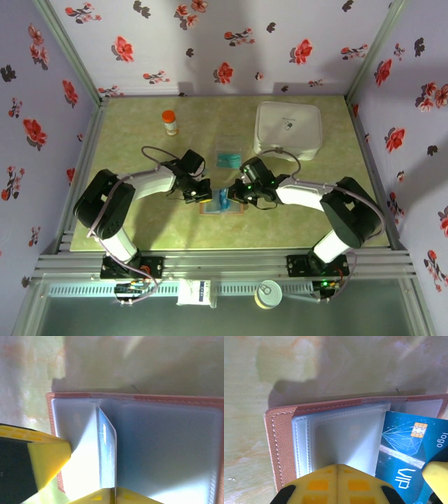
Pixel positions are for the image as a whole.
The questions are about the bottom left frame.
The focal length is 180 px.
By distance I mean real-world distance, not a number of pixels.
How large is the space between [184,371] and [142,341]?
0.096 ft

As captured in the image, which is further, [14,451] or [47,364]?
[47,364]

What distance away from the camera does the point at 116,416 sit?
115 mm

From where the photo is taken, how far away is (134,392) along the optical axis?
0.112m

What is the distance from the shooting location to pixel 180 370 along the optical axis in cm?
9.1

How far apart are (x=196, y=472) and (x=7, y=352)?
0.775 ft

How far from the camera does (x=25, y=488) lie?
4.66 inches

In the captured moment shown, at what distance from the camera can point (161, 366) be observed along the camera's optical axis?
0.319 ft

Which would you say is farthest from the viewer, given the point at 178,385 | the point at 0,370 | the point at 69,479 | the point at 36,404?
the point at 0,370

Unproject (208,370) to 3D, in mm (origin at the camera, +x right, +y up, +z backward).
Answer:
(44, 23, -83)

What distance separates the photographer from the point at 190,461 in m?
0.089

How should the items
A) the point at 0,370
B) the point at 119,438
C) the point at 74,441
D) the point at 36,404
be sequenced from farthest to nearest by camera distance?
the point at 0,370 → the point at 36,404 → the point at 74,441 → the point at 119,438

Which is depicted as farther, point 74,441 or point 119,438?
point 74,441

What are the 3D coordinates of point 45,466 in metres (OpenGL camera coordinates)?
(-0.046, -0.033, -0.125)

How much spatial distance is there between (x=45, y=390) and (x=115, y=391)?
90mm

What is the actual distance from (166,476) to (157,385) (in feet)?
0.166

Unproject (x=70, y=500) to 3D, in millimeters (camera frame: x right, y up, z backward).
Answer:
(-42, -82, -182)

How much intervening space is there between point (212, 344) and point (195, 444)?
1.78 inches

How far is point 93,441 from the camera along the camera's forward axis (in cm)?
13.2

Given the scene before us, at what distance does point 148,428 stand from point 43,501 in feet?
0.735

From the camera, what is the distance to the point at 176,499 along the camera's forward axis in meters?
0.099

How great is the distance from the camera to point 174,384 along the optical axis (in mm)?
95

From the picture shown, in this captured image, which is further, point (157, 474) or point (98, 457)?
point (98, 457)
